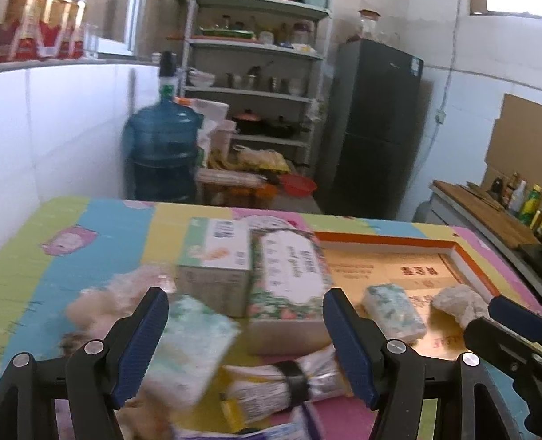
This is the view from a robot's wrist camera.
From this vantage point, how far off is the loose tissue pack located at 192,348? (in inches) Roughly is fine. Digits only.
6
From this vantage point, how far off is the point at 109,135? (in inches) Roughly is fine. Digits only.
28
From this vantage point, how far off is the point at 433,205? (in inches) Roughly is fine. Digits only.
48
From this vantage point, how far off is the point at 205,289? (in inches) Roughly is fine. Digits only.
9
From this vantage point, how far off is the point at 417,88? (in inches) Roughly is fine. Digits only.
66
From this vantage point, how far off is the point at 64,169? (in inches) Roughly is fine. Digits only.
19
